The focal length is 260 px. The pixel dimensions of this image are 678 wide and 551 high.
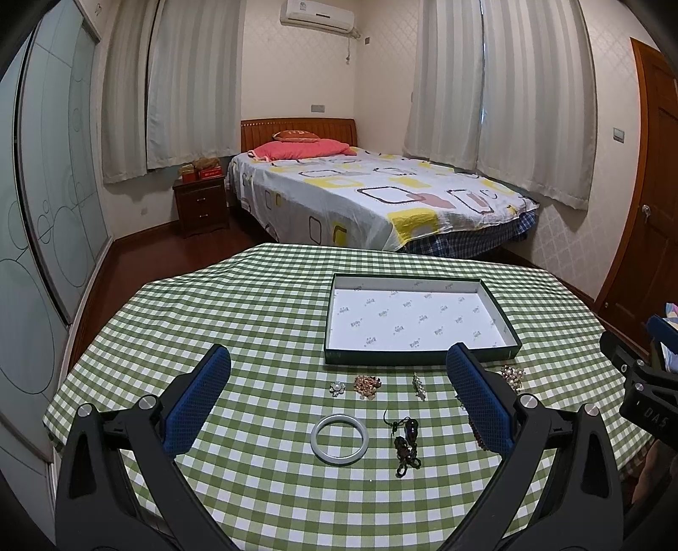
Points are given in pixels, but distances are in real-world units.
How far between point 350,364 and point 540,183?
5.860 ft

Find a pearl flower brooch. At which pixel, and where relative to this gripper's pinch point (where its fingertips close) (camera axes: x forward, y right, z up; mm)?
[336, 387], offset (201, -4, -120)

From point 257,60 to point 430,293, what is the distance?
2717 millimetres

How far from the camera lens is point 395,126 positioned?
229.3 centimetres

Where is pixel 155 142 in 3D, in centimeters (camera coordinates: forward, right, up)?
(159.8, -156.4, 110.8)

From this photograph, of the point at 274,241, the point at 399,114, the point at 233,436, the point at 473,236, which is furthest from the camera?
the point at 399,114

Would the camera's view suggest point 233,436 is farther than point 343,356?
No

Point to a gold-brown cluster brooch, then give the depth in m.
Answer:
(367,385), 0.335 m

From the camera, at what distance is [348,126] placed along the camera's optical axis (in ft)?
8.904

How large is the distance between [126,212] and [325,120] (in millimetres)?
2278

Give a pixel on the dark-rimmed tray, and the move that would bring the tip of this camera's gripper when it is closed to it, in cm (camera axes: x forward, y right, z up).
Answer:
(421, 354), offset (22.0, 11.7, -8.1)

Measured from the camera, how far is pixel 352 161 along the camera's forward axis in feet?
6.021

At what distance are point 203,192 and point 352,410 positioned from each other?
6.978 feet

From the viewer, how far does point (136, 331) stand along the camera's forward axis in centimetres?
38.7

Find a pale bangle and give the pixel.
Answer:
(339, 440)

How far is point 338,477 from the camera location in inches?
8.83

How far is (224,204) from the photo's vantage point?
2039mm

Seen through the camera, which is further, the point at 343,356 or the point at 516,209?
the point at 516,209

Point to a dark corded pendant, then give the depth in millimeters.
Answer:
[406,441], 259 millimeters

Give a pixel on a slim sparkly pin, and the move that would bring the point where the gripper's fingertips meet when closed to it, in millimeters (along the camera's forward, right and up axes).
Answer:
(419, 385), offset (201, 112, -122)

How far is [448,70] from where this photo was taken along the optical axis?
4.882 ft

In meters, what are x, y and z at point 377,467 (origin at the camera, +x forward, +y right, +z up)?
(0.235, 0.043, -0.221)

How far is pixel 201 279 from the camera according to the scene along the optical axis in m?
0.558
